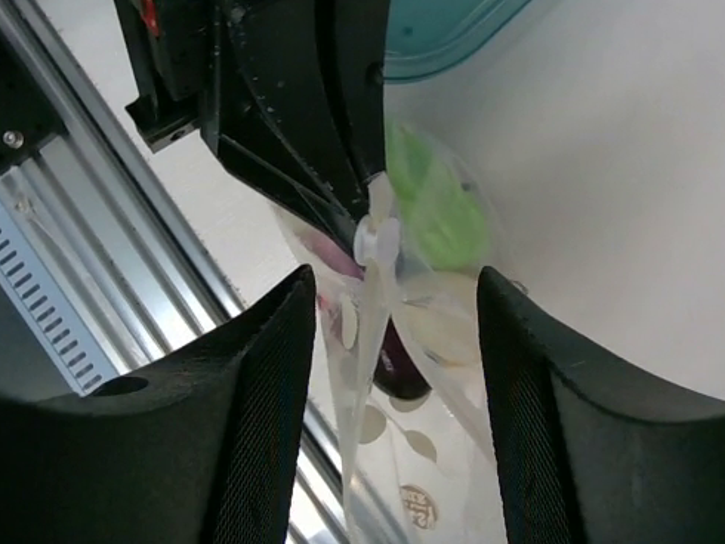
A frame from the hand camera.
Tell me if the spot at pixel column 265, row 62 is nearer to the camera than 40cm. yes
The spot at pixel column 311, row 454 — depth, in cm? 46.7
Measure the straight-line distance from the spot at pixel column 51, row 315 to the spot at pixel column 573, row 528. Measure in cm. 50.5
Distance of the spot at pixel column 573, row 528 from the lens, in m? 0.074
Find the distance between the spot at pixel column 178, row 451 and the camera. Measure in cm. 6.2
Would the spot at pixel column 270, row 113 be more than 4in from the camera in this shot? yes
